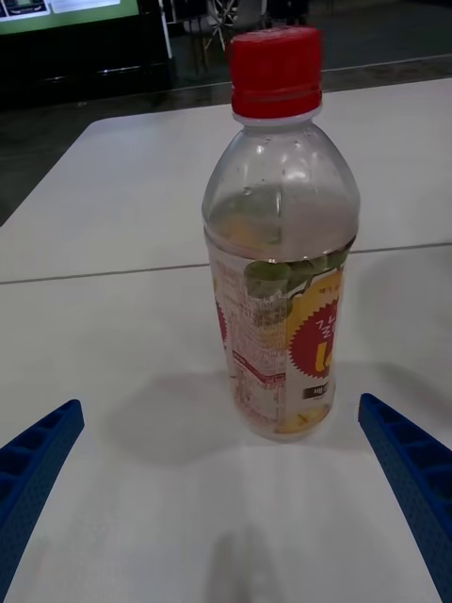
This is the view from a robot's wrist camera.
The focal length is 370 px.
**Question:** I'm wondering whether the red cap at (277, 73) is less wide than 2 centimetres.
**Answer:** No

